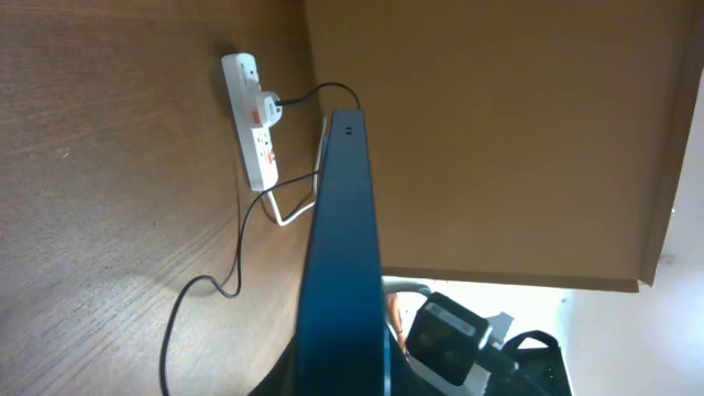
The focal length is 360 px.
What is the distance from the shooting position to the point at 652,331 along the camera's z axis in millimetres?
2883

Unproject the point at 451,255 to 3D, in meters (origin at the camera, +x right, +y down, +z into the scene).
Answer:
(0.272, 0.157, 0.984)

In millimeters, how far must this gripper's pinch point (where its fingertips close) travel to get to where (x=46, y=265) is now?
295

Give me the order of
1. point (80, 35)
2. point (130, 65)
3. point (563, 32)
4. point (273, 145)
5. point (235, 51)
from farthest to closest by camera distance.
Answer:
point (563, 32) > point (273, 145) > point (235, 51) > point (130, 65) > point (80, 35)

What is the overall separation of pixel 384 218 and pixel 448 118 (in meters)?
0.315

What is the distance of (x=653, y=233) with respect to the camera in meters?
0.841

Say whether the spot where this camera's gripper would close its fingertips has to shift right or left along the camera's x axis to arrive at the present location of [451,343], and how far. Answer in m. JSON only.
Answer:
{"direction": "right", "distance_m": 0.062}

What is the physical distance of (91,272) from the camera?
307mm

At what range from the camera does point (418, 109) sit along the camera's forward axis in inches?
33.34

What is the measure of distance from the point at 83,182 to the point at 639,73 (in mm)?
950

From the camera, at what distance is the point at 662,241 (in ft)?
2.774

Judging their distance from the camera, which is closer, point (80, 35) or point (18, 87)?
point (18, 87)

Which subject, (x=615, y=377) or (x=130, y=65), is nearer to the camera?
(x=130, y=65)

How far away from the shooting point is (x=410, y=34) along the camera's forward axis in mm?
790

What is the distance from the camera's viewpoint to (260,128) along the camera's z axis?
518 millimetres

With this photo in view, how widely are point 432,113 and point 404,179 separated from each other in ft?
0.594

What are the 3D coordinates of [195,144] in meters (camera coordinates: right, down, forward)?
(-0.197, -0.068, 0.445)

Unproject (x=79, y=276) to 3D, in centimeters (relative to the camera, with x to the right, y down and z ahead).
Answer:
(-22.9, 6.5, 29.7)

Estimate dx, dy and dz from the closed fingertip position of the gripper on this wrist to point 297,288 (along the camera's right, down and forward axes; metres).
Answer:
(-0.113, 0.152, 0.641)

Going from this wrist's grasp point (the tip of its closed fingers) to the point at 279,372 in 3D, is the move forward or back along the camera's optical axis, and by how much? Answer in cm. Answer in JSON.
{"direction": "back", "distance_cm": 2.7}

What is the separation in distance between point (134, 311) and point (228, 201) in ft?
0.645

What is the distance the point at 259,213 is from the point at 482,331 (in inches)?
17.68

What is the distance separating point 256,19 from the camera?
0.606 m

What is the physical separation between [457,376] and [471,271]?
0.817 m

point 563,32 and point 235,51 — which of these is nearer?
point 235,51

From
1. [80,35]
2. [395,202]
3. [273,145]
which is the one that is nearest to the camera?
[80,35]

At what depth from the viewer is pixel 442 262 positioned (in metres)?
0.999
